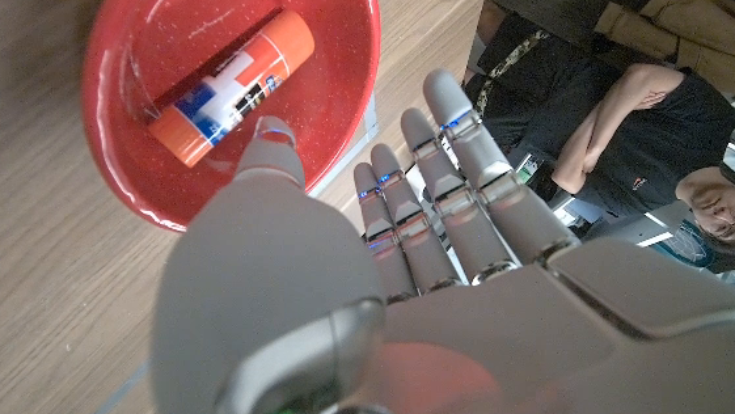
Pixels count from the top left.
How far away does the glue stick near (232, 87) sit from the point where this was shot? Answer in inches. 6.4 inches.
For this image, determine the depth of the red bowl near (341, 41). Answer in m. 0.196 metres.
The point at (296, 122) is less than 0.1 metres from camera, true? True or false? False.
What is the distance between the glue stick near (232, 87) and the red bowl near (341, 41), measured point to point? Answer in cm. 7.8 centimetres.
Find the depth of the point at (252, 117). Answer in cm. 21.2 centimetres.
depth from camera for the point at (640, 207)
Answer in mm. 1175 millimetres.
